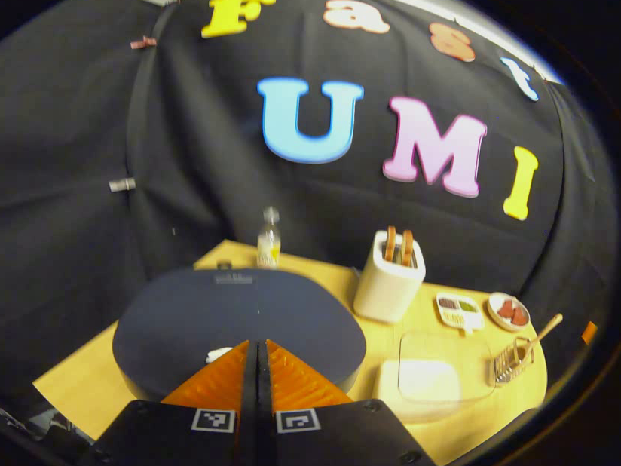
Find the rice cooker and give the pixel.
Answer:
(235, 319)

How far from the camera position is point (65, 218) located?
1.436ft

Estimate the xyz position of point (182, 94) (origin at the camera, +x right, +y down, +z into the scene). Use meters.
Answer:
(-0.401, -0.553, 0.610)

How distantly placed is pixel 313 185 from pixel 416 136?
0.389 metres

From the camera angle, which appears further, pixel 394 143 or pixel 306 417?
pixel 394 143

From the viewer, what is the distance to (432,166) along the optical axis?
68.1 cm

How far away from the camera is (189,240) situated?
31.12 inches

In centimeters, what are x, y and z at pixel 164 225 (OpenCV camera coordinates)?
(-52.8, -3.4, 76.2)

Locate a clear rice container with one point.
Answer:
(432, 378)

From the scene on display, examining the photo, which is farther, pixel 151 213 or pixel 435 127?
pixel 151 213

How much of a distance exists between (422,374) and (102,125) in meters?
1.138

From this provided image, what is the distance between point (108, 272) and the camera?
64.5cm

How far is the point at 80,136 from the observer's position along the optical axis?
420 mm

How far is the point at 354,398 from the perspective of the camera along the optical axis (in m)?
0.313

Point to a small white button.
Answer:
(217,354)

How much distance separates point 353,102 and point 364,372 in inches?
30.85

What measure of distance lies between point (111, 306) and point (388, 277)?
3.186 feet

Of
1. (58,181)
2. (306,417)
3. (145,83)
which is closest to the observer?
(306,417)

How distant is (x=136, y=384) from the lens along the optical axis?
10.7 centimetres

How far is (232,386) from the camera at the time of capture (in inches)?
3.42
